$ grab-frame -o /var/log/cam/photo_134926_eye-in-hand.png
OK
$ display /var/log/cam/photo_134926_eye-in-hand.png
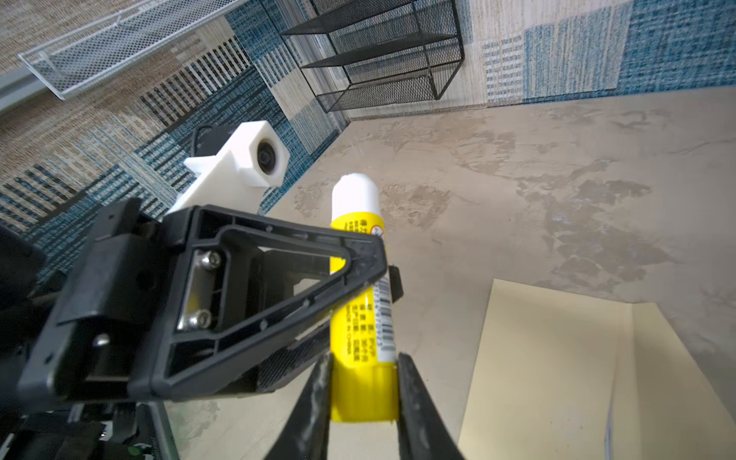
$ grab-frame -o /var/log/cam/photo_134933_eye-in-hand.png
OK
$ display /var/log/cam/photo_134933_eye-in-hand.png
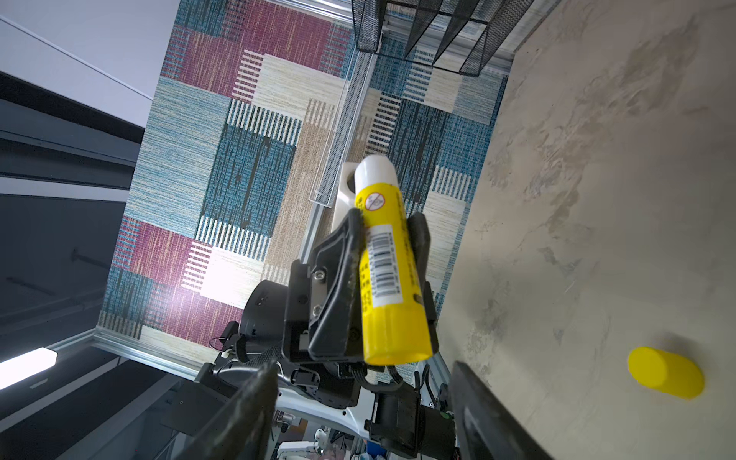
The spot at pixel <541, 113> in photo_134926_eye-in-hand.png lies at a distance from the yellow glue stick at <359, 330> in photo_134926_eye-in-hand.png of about 50.5 centimeters.
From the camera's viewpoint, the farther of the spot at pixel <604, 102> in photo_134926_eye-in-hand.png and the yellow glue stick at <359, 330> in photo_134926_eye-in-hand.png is the spot at pixel <604, 102> in photo_134926_eye-in-hand.png.
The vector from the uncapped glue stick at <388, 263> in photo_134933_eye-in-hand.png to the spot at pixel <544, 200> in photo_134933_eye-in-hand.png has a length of 36.8 centimeters.
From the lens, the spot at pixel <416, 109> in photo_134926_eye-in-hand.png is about 64.4 centimeters away.
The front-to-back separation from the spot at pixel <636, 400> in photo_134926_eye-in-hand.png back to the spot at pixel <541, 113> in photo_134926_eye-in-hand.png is 24.5 centimeters.
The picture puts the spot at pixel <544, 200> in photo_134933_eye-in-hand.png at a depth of 37.0 centimeters.
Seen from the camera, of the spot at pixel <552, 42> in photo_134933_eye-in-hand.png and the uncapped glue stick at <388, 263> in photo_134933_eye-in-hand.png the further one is the spot at pixel <552, 42> in photo_134933_eye-in-hand.png.
